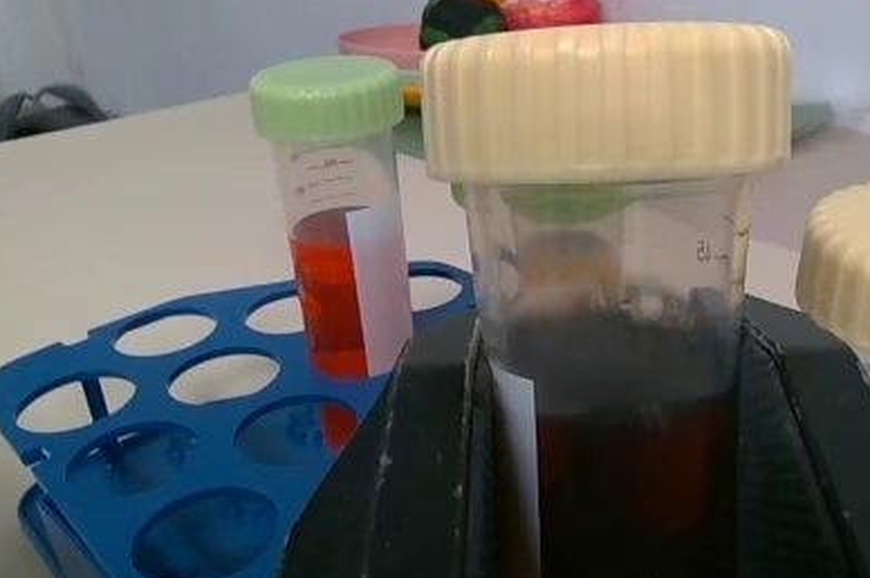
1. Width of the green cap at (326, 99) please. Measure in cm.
Around 3.3 cm
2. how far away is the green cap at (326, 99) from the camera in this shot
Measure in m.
Around 0.200 m
